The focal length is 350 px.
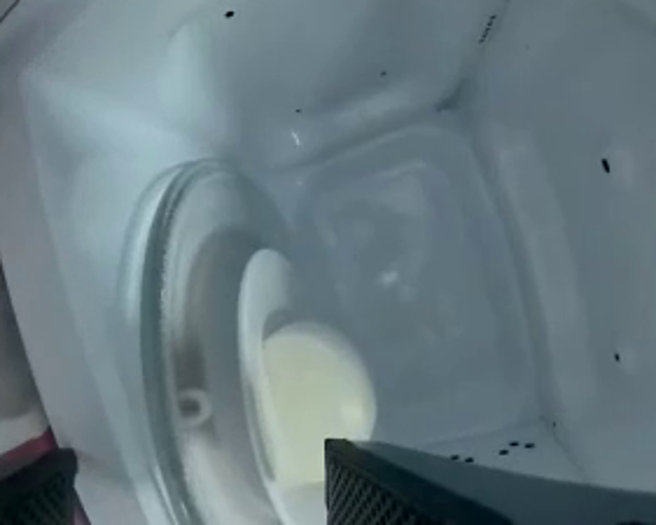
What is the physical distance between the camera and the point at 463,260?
0.312m

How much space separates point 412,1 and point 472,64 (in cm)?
8.1

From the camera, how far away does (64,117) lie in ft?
0.266

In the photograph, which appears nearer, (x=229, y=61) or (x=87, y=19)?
(x=87, y=19)

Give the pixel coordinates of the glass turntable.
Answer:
[173,318]

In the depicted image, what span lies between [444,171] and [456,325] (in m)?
0.129

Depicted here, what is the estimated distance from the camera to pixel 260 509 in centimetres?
12.1

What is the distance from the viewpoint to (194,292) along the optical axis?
0.407 ft

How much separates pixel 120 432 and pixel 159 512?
0.025 metres

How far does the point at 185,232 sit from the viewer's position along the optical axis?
0.410 ft

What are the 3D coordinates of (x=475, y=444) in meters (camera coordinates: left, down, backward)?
(-0.135, 0.152, -0.297)

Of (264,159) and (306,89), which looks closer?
(306,89)

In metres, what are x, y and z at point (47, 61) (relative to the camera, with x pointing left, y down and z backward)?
(0.074, -0.061, -0.071)

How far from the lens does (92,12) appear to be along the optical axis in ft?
0.219

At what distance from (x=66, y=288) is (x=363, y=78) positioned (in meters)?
0.226

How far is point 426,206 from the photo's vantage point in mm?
313

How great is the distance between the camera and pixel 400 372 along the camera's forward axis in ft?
1.067
